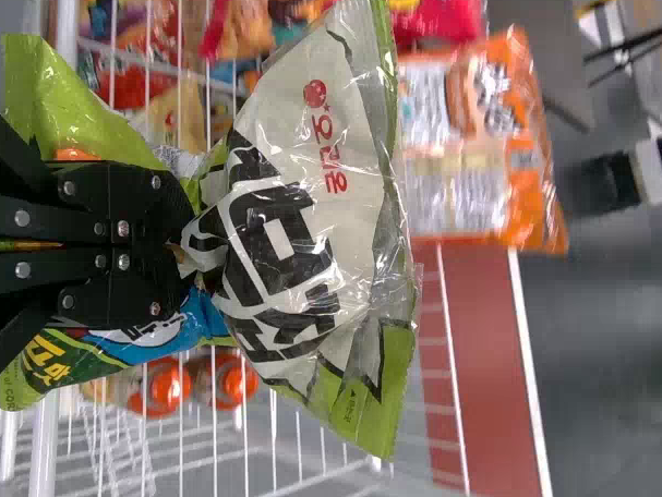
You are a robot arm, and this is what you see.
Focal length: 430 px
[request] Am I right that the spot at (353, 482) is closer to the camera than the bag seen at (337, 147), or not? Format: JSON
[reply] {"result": false}
